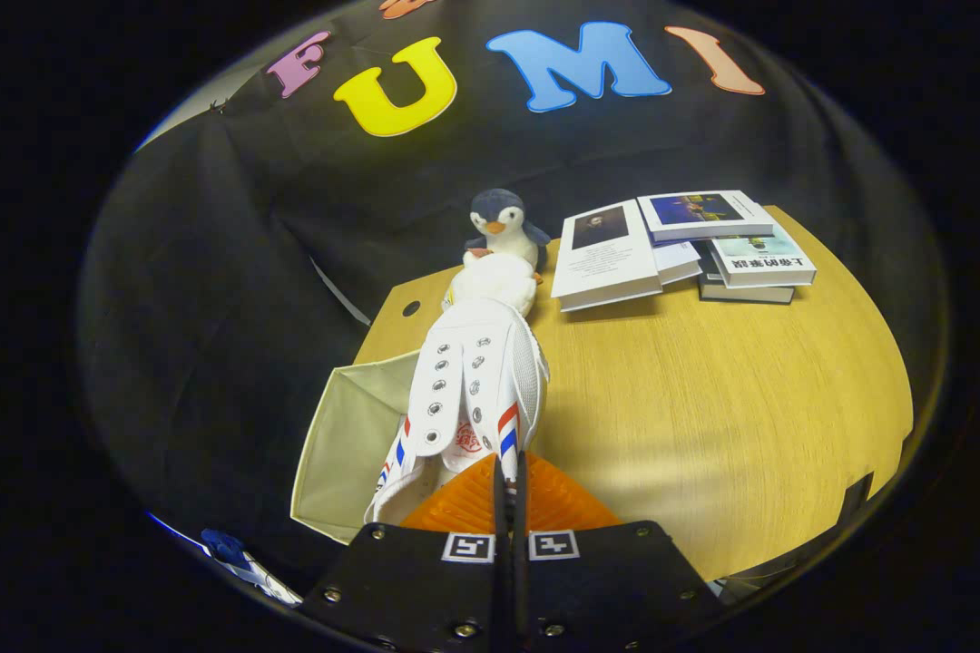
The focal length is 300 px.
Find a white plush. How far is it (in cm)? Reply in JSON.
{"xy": [495, 277], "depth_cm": 48.5}
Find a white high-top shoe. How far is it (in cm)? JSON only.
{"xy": [491, 423], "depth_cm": 14.1}
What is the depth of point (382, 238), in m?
0.82
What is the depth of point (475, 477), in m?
0.11
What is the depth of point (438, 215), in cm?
75.3
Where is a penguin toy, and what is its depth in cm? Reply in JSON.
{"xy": [499, 220], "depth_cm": 49.8}
